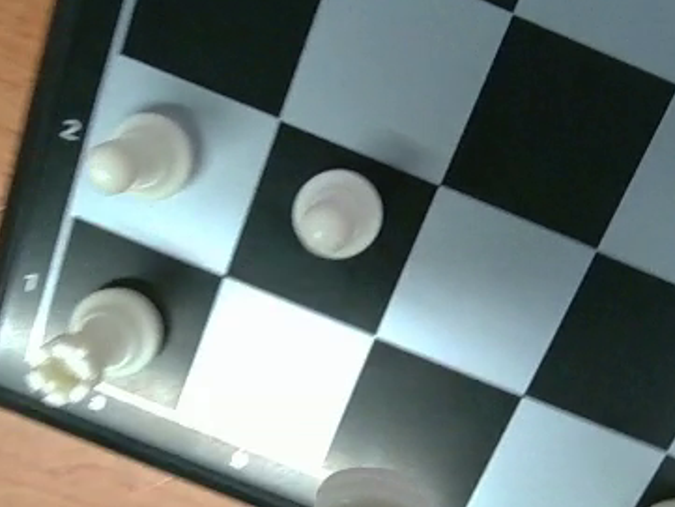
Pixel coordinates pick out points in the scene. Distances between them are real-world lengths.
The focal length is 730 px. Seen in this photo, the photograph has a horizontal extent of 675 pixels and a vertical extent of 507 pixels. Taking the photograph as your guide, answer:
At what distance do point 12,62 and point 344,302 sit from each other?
8.5 cm

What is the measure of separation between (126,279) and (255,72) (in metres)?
0.047

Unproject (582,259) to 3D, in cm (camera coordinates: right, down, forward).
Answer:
(4.6, 0.1, 13.5)

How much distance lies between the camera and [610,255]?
13.5 centimetres

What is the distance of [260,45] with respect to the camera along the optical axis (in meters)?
0.134

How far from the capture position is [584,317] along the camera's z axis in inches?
5.42

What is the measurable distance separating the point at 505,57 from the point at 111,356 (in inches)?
3.50

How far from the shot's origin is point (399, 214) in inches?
5.41

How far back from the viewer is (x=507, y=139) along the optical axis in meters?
0.133

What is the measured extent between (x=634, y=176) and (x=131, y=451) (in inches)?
4.49

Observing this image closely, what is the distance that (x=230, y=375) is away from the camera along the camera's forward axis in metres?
0.147

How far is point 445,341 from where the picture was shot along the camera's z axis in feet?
0.463

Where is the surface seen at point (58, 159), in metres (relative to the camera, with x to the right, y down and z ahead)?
(-0.053, -0.017, 0.142)

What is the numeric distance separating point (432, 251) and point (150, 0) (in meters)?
0.068

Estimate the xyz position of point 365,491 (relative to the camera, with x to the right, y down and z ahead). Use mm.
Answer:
(4, 32, 95)

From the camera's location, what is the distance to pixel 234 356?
146mm

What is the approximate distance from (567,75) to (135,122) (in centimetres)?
7.7

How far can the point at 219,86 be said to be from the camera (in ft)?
0.448
